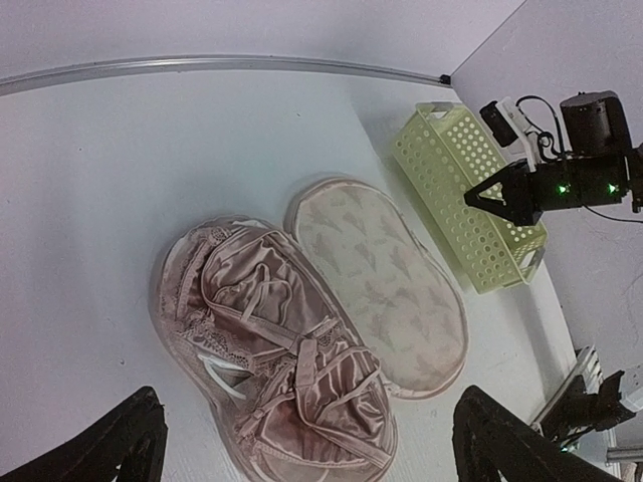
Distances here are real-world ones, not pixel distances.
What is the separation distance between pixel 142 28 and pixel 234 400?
1.597 feet

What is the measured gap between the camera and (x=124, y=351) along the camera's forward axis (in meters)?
0.279

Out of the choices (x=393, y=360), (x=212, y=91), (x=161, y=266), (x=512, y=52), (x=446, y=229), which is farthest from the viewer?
(x=512, y=52)

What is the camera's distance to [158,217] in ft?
1.131

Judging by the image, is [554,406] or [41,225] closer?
[41,225]

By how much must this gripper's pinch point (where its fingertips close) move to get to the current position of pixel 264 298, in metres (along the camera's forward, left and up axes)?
(0.215, 0.043, -0.005)

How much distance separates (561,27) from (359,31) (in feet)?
1.469

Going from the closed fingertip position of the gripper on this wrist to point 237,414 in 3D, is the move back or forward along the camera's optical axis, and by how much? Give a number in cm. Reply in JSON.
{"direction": "forward", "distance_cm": 17.0}

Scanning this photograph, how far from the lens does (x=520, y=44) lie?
0.594m

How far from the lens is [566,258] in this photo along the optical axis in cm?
60.2

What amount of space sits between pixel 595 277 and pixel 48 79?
1033 mm

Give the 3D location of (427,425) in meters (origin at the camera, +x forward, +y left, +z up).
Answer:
(0.373, -0.145, -0.240)

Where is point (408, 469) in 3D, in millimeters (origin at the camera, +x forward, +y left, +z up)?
(338, -115, -283)

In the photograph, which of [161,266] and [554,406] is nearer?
[161,266]

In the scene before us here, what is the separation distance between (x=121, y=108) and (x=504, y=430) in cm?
47.4

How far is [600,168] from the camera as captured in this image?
0.868ft

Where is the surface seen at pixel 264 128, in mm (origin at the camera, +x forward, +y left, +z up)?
(450, 66, 147)

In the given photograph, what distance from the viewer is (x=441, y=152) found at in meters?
0.448

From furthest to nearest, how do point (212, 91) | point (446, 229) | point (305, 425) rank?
point (446, 229), point (212, 91), point (305, 425)

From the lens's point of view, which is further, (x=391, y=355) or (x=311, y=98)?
(x=311, y=98)

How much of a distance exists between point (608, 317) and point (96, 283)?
0.881m

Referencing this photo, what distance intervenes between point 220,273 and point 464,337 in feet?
1.145

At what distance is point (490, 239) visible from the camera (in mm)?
432

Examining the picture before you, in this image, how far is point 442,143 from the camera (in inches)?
17.39

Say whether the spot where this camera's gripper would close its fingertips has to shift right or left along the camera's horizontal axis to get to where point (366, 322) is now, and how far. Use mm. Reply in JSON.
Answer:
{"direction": "right", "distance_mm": 64}

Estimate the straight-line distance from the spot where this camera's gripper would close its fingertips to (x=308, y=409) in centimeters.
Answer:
22.2

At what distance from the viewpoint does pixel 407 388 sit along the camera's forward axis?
38.0cm
